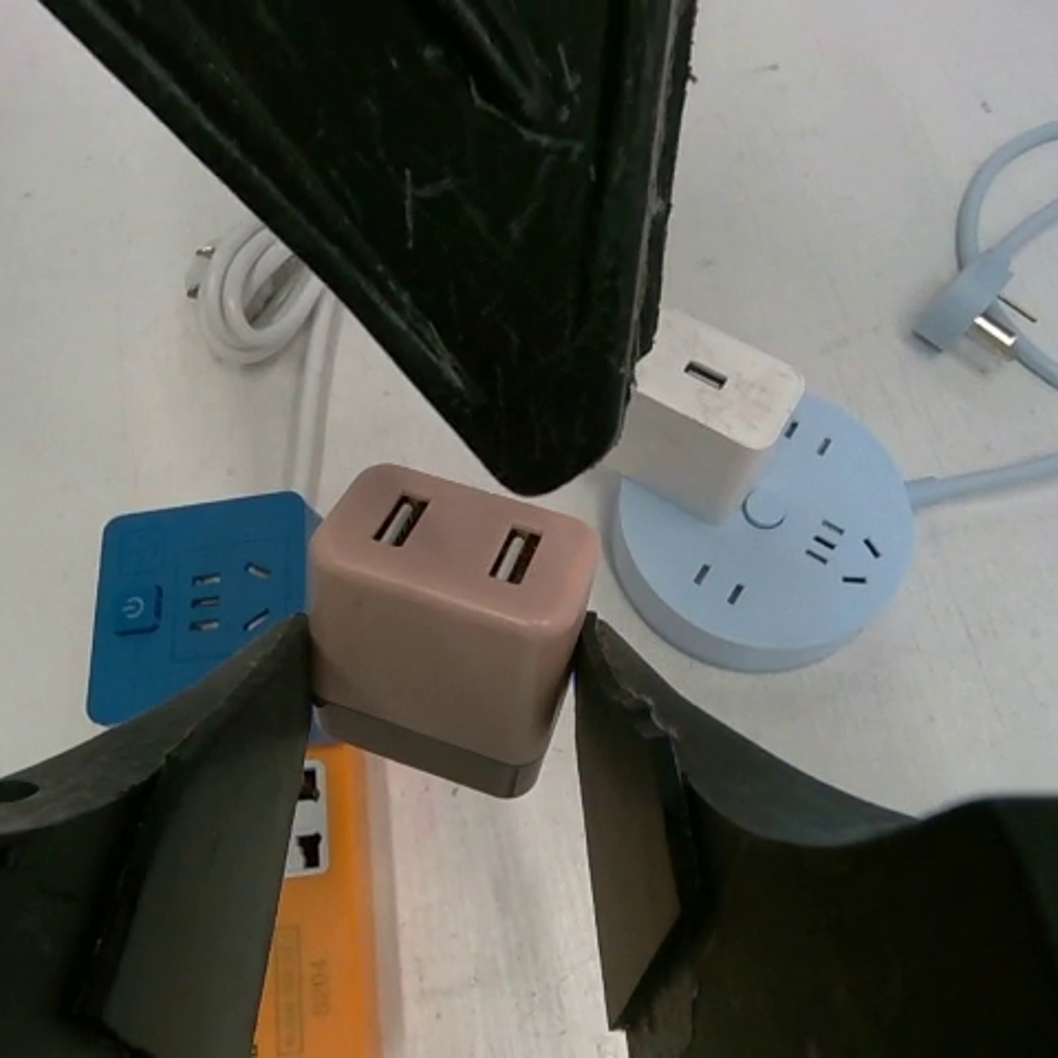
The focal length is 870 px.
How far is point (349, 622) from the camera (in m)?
0.126
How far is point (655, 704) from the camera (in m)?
0.104
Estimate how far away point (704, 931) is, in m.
0.065
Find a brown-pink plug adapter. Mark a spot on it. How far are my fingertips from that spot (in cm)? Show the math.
Where the fingertips would meet: pixel (444, 638), depth ≈ 14.9 cm
Brown-pink plug adapter: pixel (448, 585), depth ≈ 11.9 cm
Ahead = object depth − fingertip depth = 11.9 − 14.9 = -3.0 cm
Right of the fingertips ≈ 0.2 cm
Down from the fingertips ≈ -1.1 cm
Straight-line distance = √(ahead² + right² + down²) = √((-3.0)² + 0.2² + (-1.1)²) = 3.2 cm
